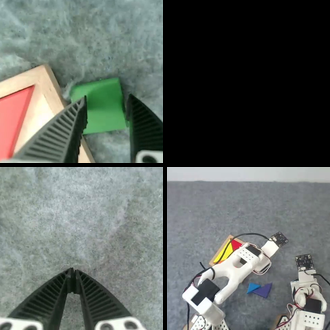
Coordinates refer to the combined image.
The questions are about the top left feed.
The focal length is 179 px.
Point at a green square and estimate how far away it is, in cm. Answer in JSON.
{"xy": [99, 105], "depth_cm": 12.1}
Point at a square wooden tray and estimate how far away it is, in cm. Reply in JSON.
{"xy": [52, 85], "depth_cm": 11.6}
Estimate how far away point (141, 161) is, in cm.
7.1
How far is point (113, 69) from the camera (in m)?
0.122
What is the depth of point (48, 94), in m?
0.117
